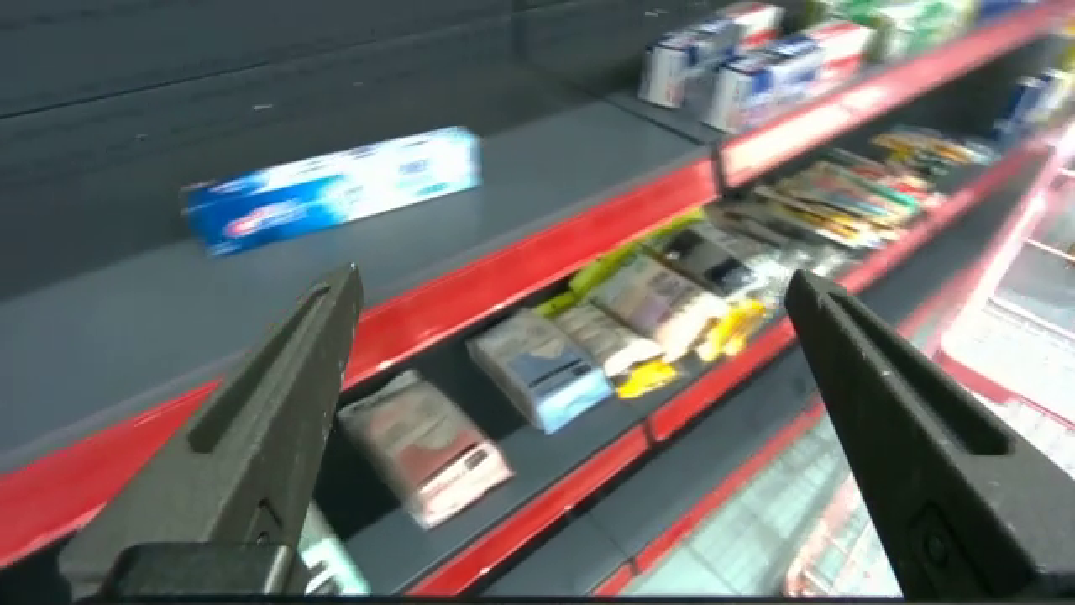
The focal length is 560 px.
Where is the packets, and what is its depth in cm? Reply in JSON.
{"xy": [555, 363], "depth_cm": 82.0}
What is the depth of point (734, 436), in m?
1.249
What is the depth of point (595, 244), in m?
0.456
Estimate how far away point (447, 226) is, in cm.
41.9
